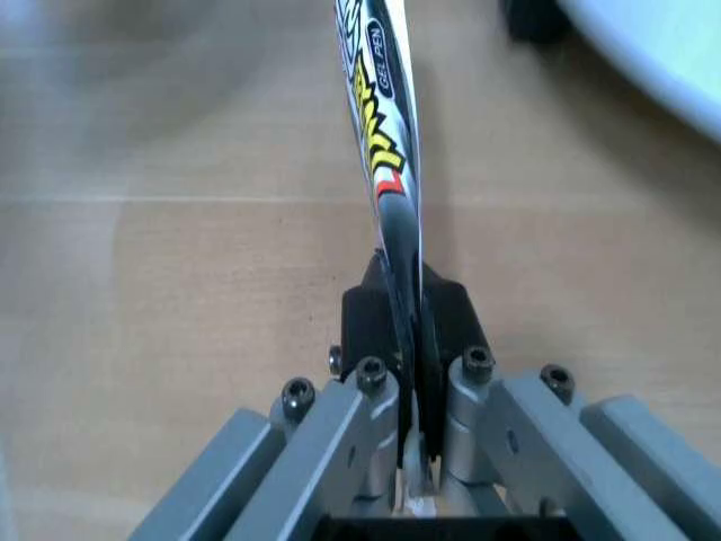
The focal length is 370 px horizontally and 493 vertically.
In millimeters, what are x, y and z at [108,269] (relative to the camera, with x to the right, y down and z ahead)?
(-167, -1, 241)

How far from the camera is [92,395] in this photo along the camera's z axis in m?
0.205

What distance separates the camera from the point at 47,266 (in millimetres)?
248

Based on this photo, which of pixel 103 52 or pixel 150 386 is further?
pixel 103 52

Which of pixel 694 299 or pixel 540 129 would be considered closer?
pixel 694 299

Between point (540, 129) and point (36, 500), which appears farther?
point (540, 129)

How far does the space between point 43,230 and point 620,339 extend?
377mm

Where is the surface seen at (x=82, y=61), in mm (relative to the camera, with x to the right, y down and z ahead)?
(-271, -156, 353)

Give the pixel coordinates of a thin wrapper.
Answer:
(384,135)

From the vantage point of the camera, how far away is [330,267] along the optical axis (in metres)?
0.221

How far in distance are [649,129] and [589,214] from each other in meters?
0.072

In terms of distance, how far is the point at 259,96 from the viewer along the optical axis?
297 mm

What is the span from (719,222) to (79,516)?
362 mm

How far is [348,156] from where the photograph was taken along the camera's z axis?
0.845ft

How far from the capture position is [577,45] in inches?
10.92

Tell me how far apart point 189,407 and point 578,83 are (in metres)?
0.303

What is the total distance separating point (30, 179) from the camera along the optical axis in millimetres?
288

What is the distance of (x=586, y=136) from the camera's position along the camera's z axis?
0.240 m
